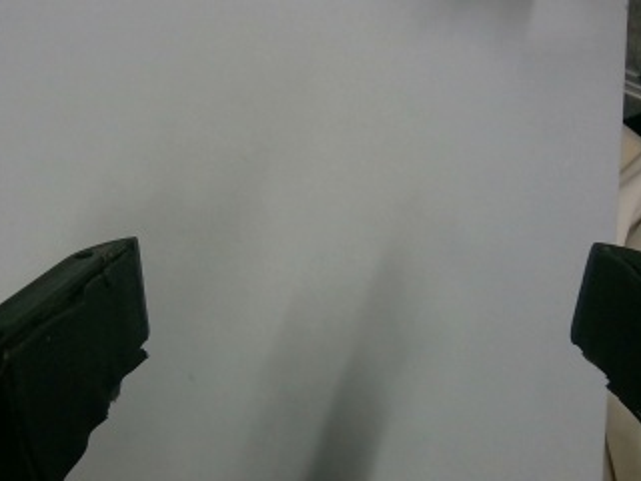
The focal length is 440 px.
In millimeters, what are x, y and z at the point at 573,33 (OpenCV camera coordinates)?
(147, -120, 250)

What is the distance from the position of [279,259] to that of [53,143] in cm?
10.5

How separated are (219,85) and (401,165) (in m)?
0.092

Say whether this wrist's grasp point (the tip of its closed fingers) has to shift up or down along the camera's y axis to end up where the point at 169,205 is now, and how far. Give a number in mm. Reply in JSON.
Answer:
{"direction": "up", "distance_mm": 22}

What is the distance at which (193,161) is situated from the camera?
18.2 centimetres

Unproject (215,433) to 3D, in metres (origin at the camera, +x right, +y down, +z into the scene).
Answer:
(-0.035, 0.064, 0.143)

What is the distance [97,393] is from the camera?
2.80 inches

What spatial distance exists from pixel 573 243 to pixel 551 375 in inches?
2.44

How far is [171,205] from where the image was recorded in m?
0.173

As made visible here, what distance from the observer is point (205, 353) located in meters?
0.152

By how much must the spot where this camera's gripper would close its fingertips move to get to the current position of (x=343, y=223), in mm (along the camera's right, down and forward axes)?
(0, -15, 67)

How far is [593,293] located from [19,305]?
99mm

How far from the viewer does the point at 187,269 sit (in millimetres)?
163

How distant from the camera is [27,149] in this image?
0.174 meters

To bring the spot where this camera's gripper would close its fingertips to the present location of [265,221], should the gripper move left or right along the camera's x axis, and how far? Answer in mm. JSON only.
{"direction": "left", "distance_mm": 31}

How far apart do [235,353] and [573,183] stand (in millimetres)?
174

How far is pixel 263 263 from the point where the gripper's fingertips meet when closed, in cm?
6.3

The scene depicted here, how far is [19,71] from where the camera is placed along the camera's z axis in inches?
7.42

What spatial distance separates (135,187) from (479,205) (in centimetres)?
14.7

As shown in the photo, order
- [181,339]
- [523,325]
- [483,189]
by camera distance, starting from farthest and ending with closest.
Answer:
[483,189]
[523,325]
[181,339]

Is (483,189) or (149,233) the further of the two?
(483,189)

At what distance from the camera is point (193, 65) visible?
20.3 cm

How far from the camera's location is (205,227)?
0.171 meters

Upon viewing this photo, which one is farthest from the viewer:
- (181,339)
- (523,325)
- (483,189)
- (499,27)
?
(499,27)

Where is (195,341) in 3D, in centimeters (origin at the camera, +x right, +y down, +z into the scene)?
(-4.4, 3.6, 15.3)

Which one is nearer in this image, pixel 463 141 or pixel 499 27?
pixel 463 141
